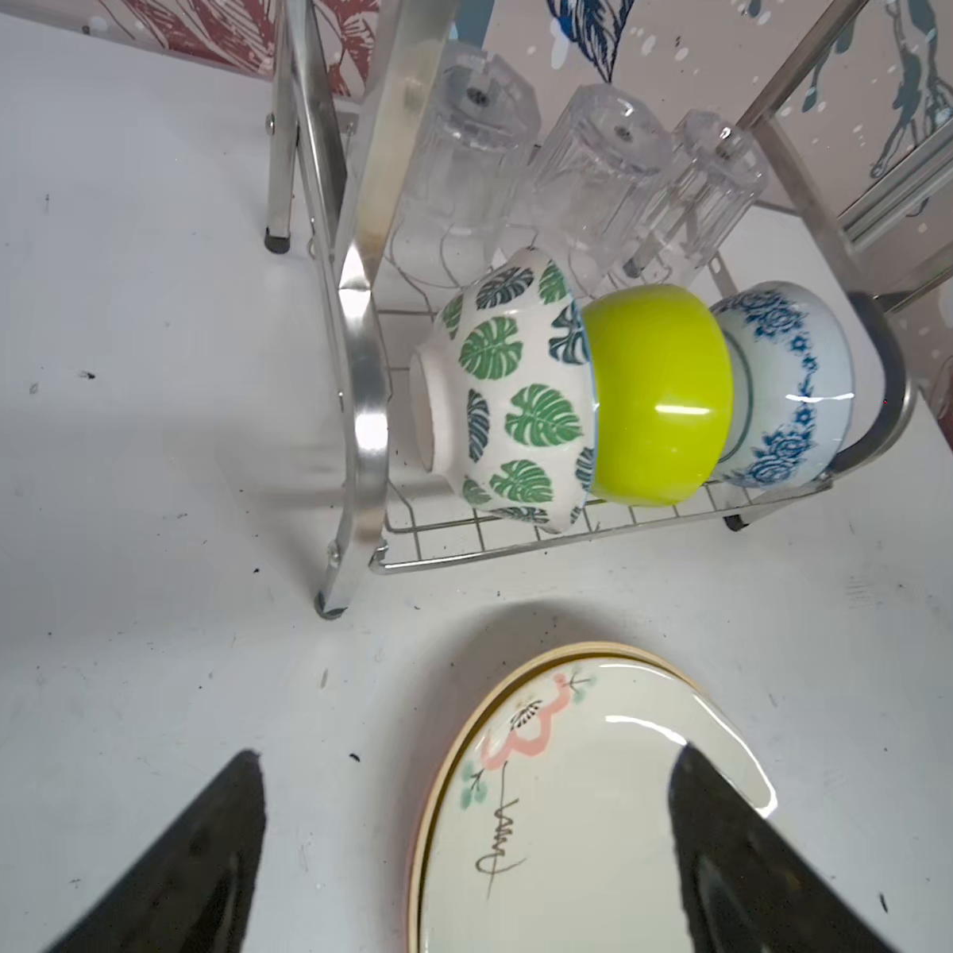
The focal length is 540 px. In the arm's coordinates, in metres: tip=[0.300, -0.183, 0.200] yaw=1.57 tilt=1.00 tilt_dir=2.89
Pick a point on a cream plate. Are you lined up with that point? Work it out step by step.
Cream plate: pixel (544, 848)
Spot straight below the gripper: (310, 773)
Error right in the image ≈ 0.107 m
Error up in the image ≈ -0.030 m
Image right, in the arm's axes = (cos(yaw), sin(yaw)) = (cos(1.57), sin(1.57)) = (0.001, 1.000)
Image up, in the arm's axes = (-sin(yaw), cos(yaw)) = (-1.000, 0.001)
Move = error right × image right + error up × image up = 0.107 × (0.001, 1.000) + (-0.030) × (-1.000, 0.001) = (0.030, 0.107) m
New position = tip + move = (0.300, -0.183) + (0.030, 0.107) = (0.330, -0.076) m
Length of the move = √(0.030² + 0.107²) = 0.111 m
Lined up (within 0.02 m)? 0.111 ≥ 0.02, so no
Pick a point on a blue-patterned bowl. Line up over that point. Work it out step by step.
Blue-patterned bowl: pixel (793, 368)
Spot straight below the gripper: (310, 773)
Error right in the image ≈ 0.195 m
Error up in the image ≈ 0.164 m
Image right, in the arm's axes = (cos(yaw), sin(yaw)) = (cos(1.57), sin(1.57)) = (0.001, 1.000)
Image up, in the arm's axes = (-sin(yaw), cos(yaw)) = (-1.000, 0.001)
Move = error right × image right + error up × image up = 0.195 × (0.001, 1.000) + 0.164 × (-1.000, 0.001) = (-0.164, 0.195) m
New position = tip + move = (0.300, -0.183) + (-0.164, 0.195) = (0.136, 0.012) m
Length of the move = √((-0.164)² + 0.195²) = 0.255 m
Lined up before moving (within 0.02 m)? 0.255 ≥ 0.02, so no
